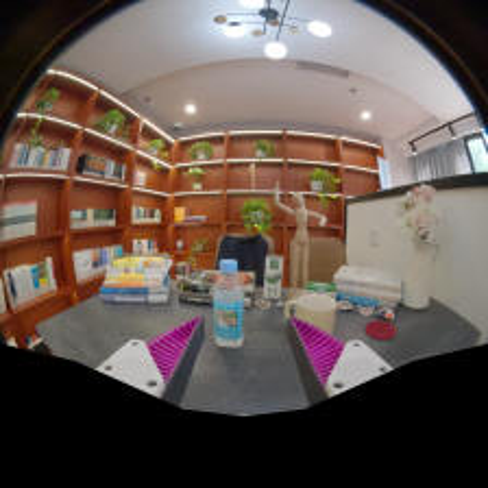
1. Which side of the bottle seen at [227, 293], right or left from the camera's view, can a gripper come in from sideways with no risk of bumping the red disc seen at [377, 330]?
left
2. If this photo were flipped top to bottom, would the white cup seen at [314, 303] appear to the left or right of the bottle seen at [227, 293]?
right
